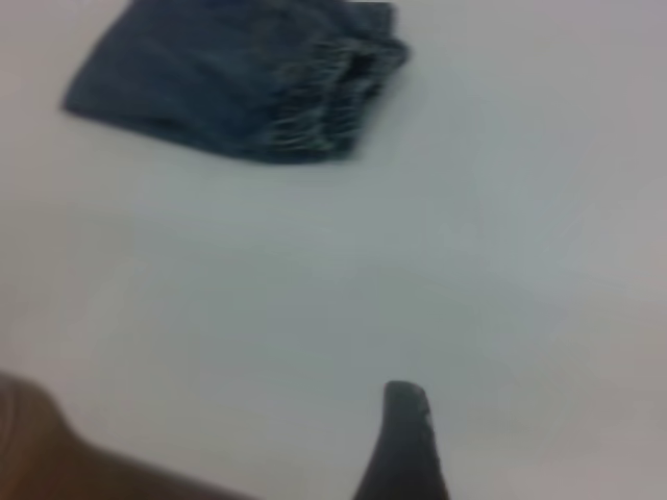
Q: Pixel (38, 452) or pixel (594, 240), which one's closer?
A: Pixel (38, 452).
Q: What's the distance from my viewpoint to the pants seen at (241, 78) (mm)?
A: 543 millimeters.
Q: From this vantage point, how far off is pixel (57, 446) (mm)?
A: 407 millimeters.
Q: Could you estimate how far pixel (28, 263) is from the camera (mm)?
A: 483 millimeters.
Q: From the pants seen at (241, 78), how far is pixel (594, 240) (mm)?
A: 317 millimeters.
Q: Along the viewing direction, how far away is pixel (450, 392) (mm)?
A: 118 millimeters.
